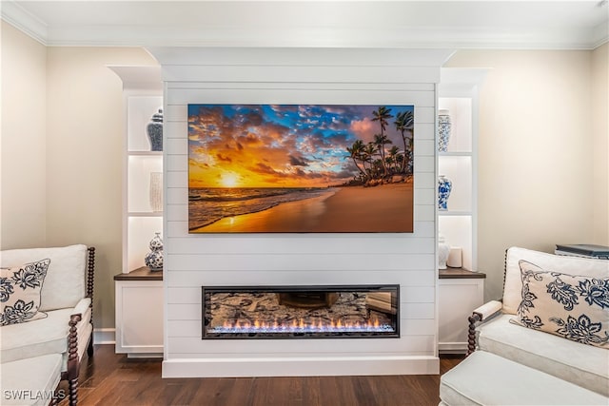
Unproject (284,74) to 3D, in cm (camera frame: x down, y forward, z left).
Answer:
(-100, 251, 15)

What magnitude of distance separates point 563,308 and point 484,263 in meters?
0.96

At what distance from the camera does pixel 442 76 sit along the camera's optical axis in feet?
8.84

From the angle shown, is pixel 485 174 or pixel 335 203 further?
pixel 485 174

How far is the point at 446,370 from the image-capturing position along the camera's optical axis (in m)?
2.60

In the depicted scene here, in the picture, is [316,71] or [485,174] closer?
[316,71]

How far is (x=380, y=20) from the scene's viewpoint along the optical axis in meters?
2.86

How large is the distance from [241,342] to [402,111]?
2208mm

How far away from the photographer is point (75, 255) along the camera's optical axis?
261 cm

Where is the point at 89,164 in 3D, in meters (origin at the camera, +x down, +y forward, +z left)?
(-0.36, 3.00, 2.01)

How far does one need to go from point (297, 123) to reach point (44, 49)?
2506mm

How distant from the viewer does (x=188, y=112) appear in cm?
247

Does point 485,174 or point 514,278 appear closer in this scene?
point 514,278

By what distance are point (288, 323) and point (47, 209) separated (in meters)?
2.48

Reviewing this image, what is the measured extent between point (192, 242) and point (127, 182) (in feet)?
2.94

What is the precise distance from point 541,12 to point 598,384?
2.83m

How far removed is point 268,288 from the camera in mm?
2518

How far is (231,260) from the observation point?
253 centimetres

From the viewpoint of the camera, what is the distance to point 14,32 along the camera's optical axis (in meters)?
2.70

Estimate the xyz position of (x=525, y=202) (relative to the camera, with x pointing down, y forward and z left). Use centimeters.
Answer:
(-1, 304, -210)

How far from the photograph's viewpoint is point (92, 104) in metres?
3.00
